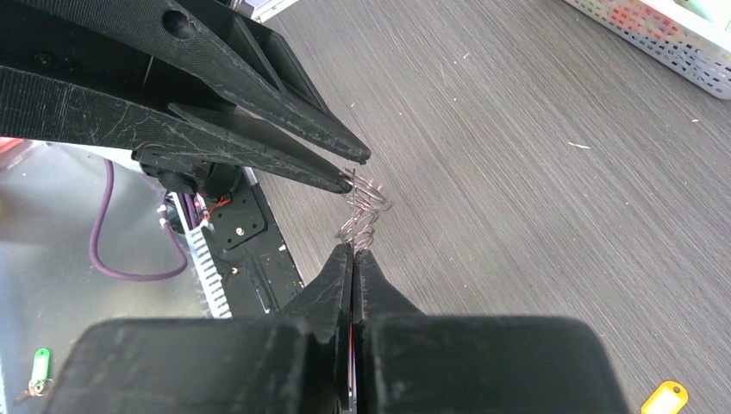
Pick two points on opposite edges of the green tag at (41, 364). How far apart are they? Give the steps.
Real size ≈ 4.1 cm
Edge pixels: (39, 380), (43, 349)
Size in pixels = √((43 − 39)² + (380 − 349)²) = 31 px
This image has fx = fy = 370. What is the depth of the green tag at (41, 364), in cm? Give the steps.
Distance = focal length × real size / size in pixels = 370 × 4.1 / 31 = 48.9 cm
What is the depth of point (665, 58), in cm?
42.3
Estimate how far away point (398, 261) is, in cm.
45.2
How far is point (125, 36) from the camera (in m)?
0.112
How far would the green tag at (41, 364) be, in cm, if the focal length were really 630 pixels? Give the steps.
Distance = focal length × real size / size in pixels = 630 × 4.1 / 31 = 83.3 cm
